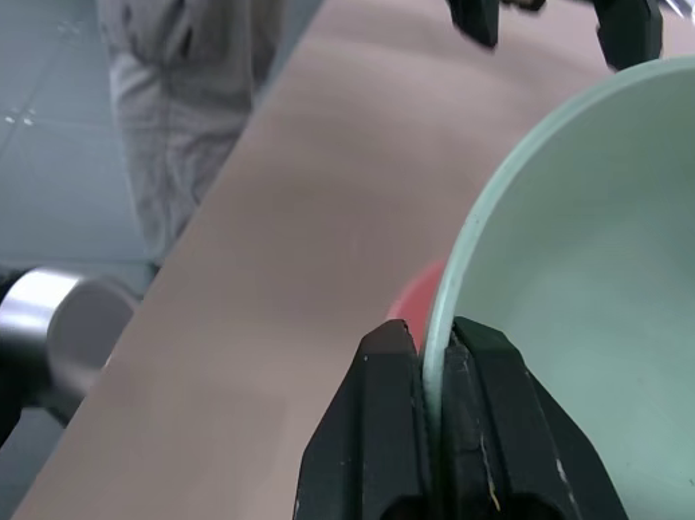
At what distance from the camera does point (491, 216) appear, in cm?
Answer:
Roughly 8.0 cm from the viewpoint.
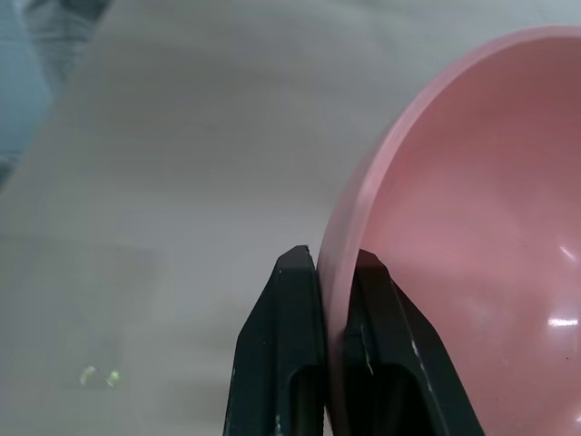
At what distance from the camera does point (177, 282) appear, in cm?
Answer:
Roughly 15.7 cm from the viewpoint.
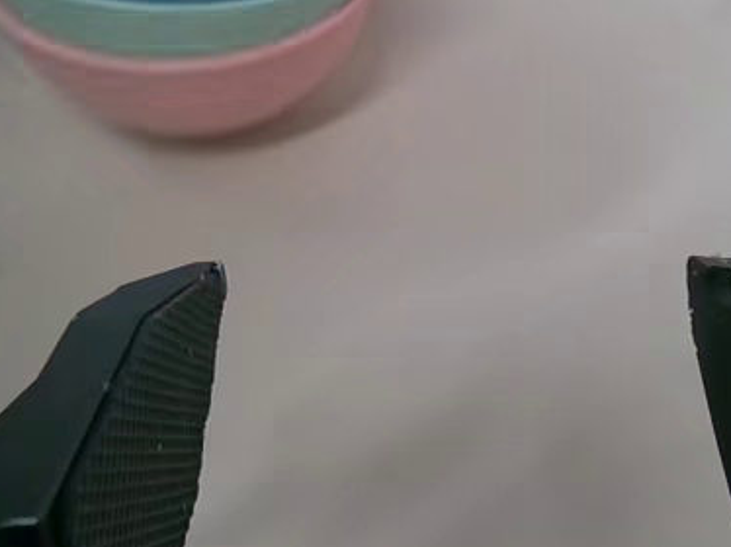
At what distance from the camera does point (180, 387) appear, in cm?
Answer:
Roughly 8.5 cm from the viewpoint.
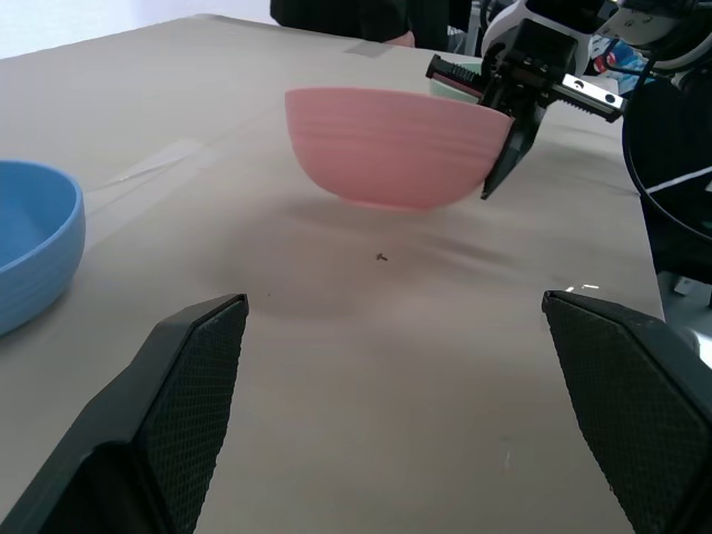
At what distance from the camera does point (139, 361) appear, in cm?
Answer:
Roughly 6.8 cm from the viewpoint.
